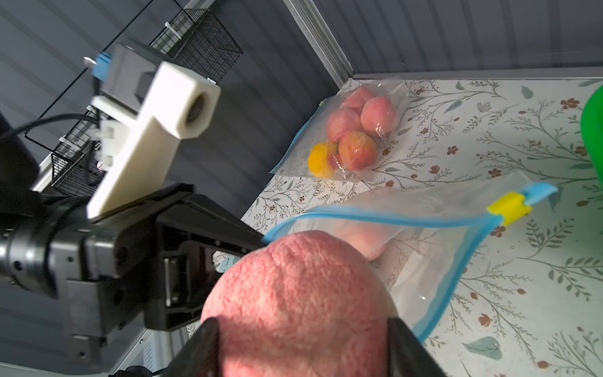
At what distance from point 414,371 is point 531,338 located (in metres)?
0.282

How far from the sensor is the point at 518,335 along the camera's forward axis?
267mm

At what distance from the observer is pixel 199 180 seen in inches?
27.11

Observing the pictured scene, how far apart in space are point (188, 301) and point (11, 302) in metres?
0.712

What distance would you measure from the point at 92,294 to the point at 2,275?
7.4 cm

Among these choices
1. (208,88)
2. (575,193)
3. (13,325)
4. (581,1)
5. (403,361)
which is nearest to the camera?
(403,361)

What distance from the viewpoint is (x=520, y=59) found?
1.376 feet

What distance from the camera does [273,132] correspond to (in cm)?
75.3

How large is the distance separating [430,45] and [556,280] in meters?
0.429

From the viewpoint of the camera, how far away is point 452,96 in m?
0.481

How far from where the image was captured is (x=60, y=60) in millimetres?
492

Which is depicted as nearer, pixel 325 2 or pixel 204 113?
pixel 204 113

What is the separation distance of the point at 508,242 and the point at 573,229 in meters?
0.058

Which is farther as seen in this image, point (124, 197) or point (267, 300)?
point (124, 197)

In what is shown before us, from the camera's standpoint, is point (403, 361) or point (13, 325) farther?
point (13, 325)

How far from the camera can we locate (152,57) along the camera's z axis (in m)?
0.128

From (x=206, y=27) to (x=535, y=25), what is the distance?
0.587m

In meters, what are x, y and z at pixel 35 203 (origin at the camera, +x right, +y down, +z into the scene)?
(-0.150, 0.008, 0.155)

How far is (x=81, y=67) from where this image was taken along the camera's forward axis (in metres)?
0.509

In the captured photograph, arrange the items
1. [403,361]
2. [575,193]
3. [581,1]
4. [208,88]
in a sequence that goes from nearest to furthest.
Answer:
[403,361] → [208,88] → [575,193] → [581,1]

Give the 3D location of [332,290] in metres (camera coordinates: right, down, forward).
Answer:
(0.010, 0.031, 0.088)

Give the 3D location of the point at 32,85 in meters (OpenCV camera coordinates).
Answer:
(-0.480, -0.172, 0.484)

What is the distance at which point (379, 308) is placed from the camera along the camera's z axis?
8.9 centimetres
